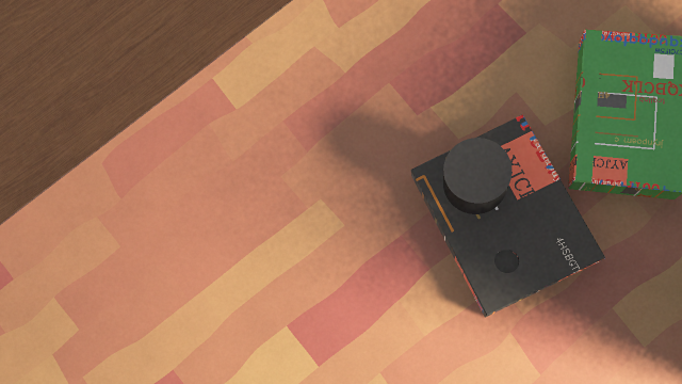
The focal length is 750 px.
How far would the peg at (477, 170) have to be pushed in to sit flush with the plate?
Approximately 3 cm.
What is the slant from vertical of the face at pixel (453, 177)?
Approximately 90°.
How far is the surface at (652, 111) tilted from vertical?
Approximately 90°.
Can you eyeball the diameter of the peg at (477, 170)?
Approximately 3 cm.
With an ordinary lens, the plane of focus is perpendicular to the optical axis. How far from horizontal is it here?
Approximately 15°.
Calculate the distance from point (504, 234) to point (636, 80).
Approximately 11 cm.
